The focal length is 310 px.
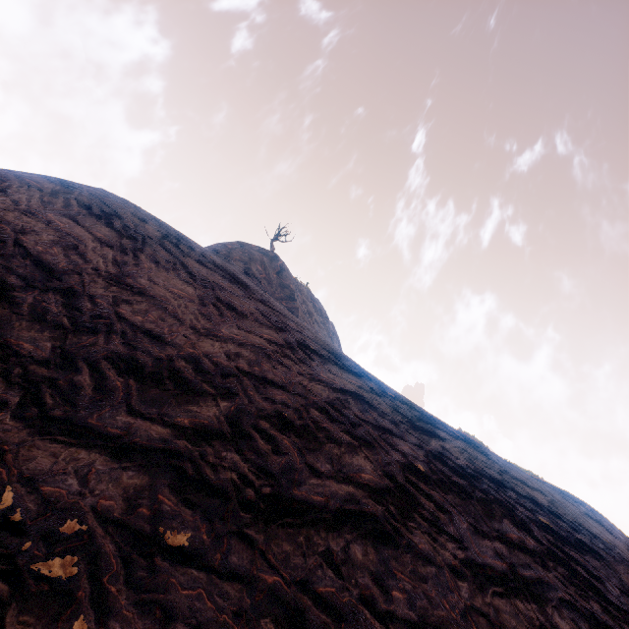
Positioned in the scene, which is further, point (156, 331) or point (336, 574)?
point (156, 331)

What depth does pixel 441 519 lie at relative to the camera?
5238mm

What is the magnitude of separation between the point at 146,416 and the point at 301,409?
3.00m

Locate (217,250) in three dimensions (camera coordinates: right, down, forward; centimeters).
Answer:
(-738, -491, 2397)

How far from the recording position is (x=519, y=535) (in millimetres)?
5793

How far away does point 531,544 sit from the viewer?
5.66 m

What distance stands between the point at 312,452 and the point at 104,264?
7.50m

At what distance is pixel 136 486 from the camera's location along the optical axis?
3.70m

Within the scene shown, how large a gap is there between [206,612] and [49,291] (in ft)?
22.3

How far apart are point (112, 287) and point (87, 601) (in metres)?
7.11

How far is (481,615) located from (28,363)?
23.5 ft

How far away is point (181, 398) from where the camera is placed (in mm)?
5660

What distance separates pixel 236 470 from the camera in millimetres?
4578

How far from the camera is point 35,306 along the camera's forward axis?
6082 millimetres

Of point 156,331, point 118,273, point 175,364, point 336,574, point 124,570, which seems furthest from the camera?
point 118,273

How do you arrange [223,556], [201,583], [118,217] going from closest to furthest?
1. [201,583]
2. [223,556]
3. [118,217]

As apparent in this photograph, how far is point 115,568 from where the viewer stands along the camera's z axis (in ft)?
9.05

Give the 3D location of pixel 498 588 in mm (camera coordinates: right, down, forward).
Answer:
(2568, 3814, 4383)

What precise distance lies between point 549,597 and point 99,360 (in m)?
8.12

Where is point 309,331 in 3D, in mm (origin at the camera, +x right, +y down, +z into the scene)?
(-215, 683, 12492)

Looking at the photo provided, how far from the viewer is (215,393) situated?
616 centimetres

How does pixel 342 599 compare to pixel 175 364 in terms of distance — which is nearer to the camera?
pixel 342 599

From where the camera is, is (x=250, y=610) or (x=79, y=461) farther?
(x=79, y=461)
